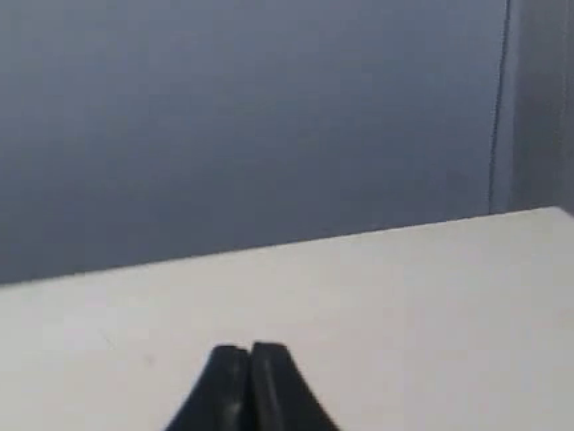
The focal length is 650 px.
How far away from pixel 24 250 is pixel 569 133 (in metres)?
0.744

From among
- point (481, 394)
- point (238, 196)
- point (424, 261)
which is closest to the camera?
point (481, 394)

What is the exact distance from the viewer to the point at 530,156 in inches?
37.46

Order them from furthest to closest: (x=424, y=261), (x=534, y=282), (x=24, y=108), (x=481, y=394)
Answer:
(x=24, y=108) → (x=424, y=261) → (x=534, y=282) → (x=481, y=394)

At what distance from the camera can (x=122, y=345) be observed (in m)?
0.556

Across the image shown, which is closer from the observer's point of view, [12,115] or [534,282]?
[534,282]

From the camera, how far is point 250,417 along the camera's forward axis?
91 millimetres

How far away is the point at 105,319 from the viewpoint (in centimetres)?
59.8

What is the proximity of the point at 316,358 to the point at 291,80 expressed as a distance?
42.6cm

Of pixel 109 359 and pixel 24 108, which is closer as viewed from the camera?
pixel 109 359

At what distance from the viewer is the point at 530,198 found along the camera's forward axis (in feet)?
3.205

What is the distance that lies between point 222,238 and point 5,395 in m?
0.418

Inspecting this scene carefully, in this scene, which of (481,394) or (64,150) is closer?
(481,394)

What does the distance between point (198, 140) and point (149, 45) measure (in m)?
0.131

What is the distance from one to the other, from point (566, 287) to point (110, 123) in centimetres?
53.8

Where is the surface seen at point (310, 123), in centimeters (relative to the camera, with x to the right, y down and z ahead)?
(3.0, -12.1, 85.7)

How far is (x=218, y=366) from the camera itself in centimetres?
10.4

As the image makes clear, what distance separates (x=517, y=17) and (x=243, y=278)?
51.8 centimetres

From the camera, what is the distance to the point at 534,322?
0.530 metres

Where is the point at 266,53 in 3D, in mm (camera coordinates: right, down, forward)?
(-26, -200, 811)

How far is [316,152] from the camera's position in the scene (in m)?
0.874

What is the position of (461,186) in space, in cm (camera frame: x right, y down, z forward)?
(24.6, -4.0, 94.2)

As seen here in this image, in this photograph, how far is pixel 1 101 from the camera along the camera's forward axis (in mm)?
764
